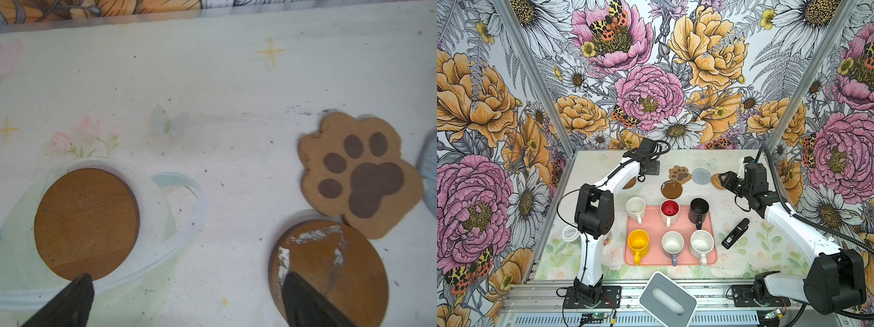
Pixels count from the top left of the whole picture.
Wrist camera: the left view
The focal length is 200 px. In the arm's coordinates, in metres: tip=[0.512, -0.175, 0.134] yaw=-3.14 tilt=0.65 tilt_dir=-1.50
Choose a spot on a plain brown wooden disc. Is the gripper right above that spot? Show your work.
Plain brown wooden disc: pixel (86, 223)
Going straight down, the gripper lands at: (192, 245)
Error right in the image ≈ -0.109 m
Error up in the image ≈ 0.021 m
Image right, in the arm's axes = (cos(yaw), sin(yaw)) = (cos(-3.14), sin(-3.14)) = (-1.000, -0.002)
Image up, in the arm's axes = (-sin(yaw), cos(yaw)) = (0.002, -1.000)
Move = error right × image right + error up × image up = -0.109 × (-1.000, -0.002) + 0.021 × (0.002, -1.000) = (0.109, -0.021) m
New position = tip + move = (0.512, -0.175) + (0.109, -0.021) = (0.621, -0.196) m
Distance to move = √(0.109² + (-0.021)²) = 0.111 m
Lined up (within 0.02 m)? 0.111 ≥ 0.02, so no
